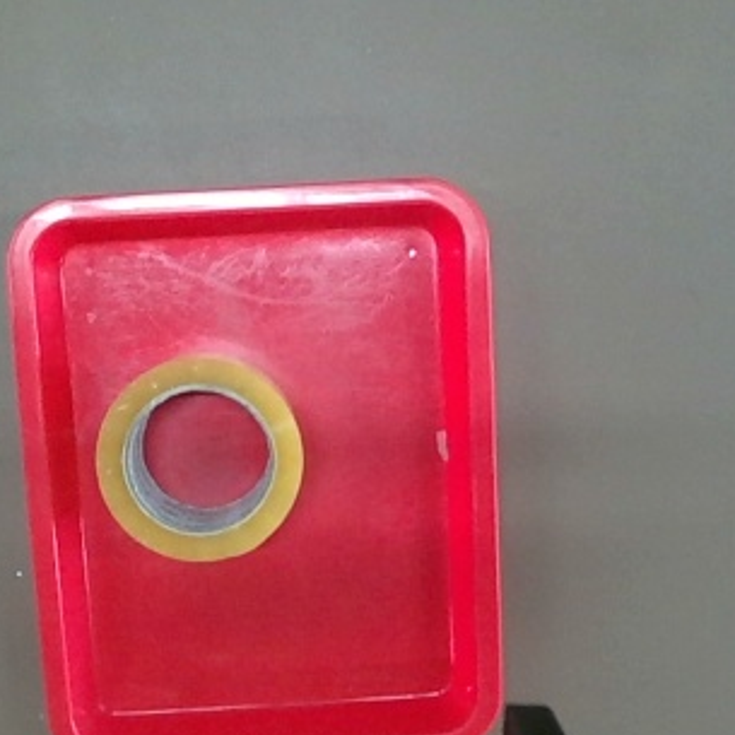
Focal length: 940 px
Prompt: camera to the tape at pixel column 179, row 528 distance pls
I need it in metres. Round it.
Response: Around 0.50 metres.

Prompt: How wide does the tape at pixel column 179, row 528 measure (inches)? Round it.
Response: Around 4 inches.

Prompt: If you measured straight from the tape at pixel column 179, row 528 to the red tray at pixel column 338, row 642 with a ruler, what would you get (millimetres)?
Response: Around 134 millimetres.

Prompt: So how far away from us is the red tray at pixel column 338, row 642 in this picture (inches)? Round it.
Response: Around 22 inches.

